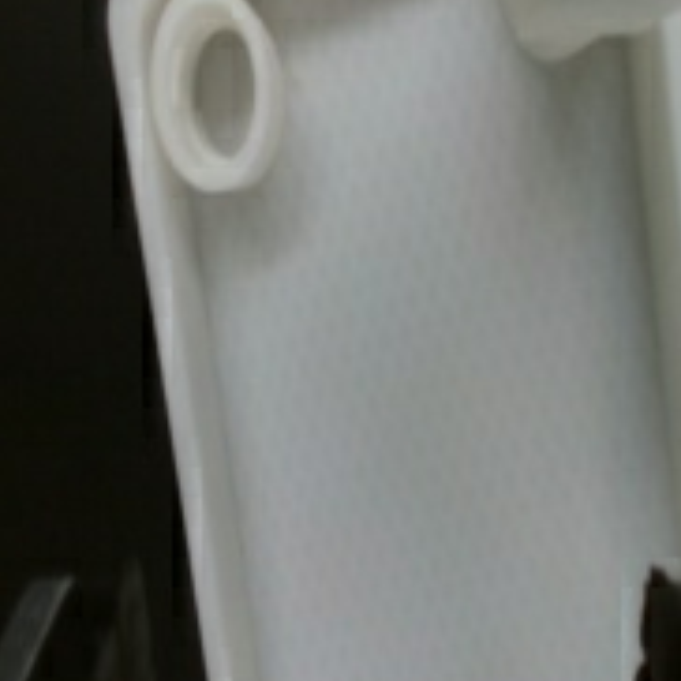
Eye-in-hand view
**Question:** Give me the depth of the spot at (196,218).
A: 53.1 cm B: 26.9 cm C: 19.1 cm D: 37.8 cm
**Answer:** C

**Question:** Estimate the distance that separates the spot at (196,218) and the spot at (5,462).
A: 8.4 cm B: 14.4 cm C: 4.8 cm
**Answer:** A

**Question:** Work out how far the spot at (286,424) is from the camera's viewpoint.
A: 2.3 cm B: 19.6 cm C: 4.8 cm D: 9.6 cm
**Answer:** B

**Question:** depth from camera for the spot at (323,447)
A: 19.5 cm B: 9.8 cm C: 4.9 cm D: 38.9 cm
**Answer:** A

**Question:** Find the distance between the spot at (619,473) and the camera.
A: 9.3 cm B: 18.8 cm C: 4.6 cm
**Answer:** B

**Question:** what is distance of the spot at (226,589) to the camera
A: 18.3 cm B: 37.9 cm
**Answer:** A

